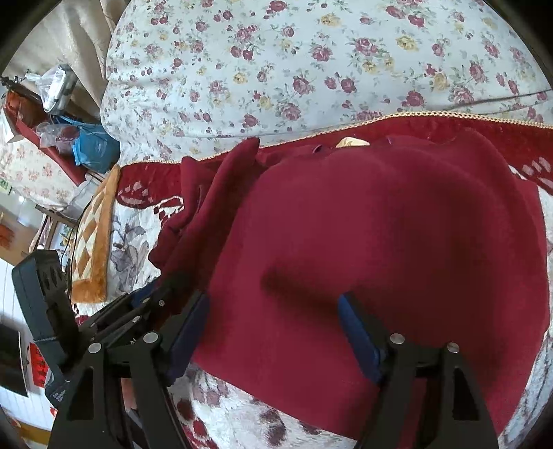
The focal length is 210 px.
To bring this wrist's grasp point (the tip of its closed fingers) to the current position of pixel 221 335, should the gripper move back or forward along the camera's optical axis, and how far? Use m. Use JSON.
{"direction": "forward", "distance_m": 0.031}

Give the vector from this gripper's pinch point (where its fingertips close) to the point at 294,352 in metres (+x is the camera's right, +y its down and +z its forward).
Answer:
(0.013, 0.039, -0.004)

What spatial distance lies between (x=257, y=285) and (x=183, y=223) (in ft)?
0.345

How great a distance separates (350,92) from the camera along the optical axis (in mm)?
225

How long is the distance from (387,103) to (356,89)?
46 mm

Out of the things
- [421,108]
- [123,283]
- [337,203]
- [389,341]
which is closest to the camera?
[389,341]

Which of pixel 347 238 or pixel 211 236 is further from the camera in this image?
pixel 211 236

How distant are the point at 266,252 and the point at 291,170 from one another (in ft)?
0.293

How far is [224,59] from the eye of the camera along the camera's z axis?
26.6 cm

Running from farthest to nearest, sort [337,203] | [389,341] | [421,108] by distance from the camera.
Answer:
[421,108] → [337,203] → [389,341]

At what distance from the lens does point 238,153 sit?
0.709 ft

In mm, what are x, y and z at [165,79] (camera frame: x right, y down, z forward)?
(-250, -370, 343)

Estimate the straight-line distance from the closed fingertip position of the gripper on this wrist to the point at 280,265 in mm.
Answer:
33

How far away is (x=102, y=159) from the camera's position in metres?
0.706

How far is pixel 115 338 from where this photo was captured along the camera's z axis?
9.9 cm

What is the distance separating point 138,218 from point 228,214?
0.350 metres

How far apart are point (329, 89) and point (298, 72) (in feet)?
0.170

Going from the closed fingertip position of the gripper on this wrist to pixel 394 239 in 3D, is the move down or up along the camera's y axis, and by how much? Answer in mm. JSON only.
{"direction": "up", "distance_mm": 36}

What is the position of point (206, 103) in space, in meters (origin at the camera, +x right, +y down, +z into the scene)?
(-0.127, -0.256, 0.333)

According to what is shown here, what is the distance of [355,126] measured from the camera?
0.254 metres

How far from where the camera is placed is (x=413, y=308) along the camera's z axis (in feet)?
0.331

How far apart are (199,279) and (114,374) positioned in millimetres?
145

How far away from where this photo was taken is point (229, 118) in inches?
13.23

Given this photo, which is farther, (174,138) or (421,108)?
(174,138)

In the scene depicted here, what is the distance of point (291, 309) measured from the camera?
0.457 feet

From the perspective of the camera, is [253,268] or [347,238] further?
[253,268]

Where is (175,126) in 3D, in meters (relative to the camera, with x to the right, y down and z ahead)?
(-0.222, -0.253, 0.400)
